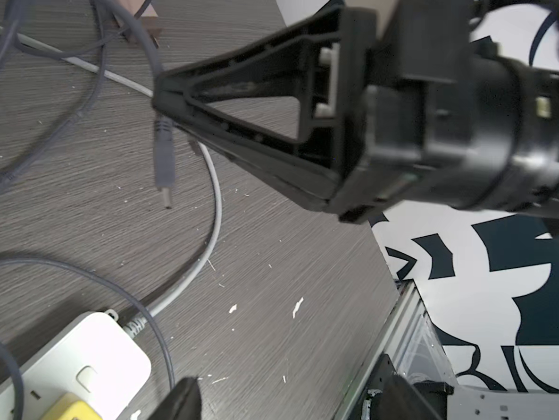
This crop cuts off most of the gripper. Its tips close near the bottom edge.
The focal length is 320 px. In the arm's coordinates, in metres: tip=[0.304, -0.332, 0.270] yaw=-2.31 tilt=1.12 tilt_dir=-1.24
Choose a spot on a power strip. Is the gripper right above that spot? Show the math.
Power strip: pixel (93, 362)
Spot straight below the gripper: (83, 385)
Offset right in the picture ~ 0.004 m
Offset up in the picture ~ 0.015 m
Picture right, in the arm's axes = (cos(yaw), sin(yaw)) = (cos(-2.31), sin(-2.31)) = (-0.674, -0.739)
Picture up, in the arm's axes = (-sin(yaw), cos(yaw)) = (0.739, -0.674)
Move = offset right * picture right + offset up * picture up = 0.004 * (-0.674, -0.739) + 0.015 * (0.739, -0.674) = (0.008, -0.013) m
Target = tip + move = (0.304, -0.332) + (0.008, -0.013) = (0.312, -0.345) m
Length of the move = sqrt(0.008**2 + (-0.013)**2) = 0.015 m
Lined up (within 0.02 m)? 0.015 < 0.02, so yes
